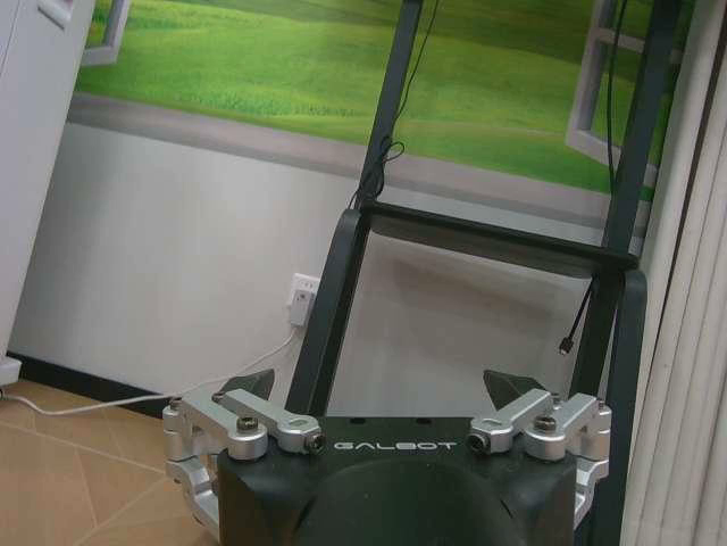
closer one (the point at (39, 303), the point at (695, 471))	the point at (695, 471)
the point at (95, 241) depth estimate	116.2 cm
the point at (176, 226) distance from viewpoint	113.8 cm
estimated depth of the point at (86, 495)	73.4 cm
